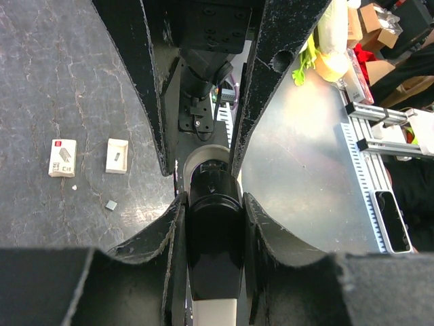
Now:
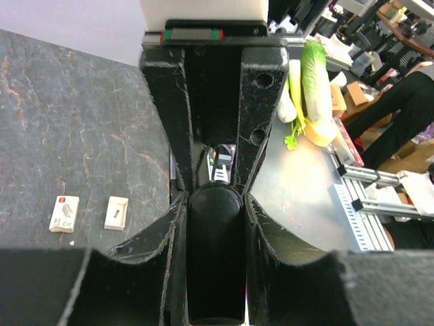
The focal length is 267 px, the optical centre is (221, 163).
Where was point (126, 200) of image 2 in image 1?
[126, 142]
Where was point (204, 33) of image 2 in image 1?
out of view
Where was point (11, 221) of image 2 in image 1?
[7, 166]
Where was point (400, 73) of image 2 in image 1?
out of view
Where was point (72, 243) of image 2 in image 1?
[74, 188]
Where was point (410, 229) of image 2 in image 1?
[410, 168]
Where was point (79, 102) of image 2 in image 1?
[61, 29]
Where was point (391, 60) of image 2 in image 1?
out of view
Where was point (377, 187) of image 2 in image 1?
[384, 126]
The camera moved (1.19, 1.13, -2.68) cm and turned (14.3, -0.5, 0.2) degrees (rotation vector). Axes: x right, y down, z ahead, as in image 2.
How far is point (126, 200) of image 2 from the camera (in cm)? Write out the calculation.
In image 1: (126, 142)
Lens distortion: small
With the camera's turn undone = (126, 142) rotated by (-14.3, 0.5, -0.2) degrees = (128, 209)
Disparity in y = 209 - 200 = 9 px, too small to triangulate
Depth ≈ 45.8 cm
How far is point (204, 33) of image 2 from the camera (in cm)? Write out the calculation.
In image 1: out of view, so can't triangulate
Depth ≈ 12.4 cm
